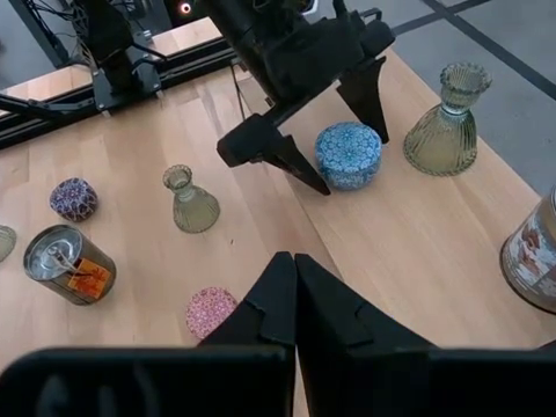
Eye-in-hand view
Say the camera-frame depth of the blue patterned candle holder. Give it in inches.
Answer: 13.8
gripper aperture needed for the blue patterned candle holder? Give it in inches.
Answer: 2.2
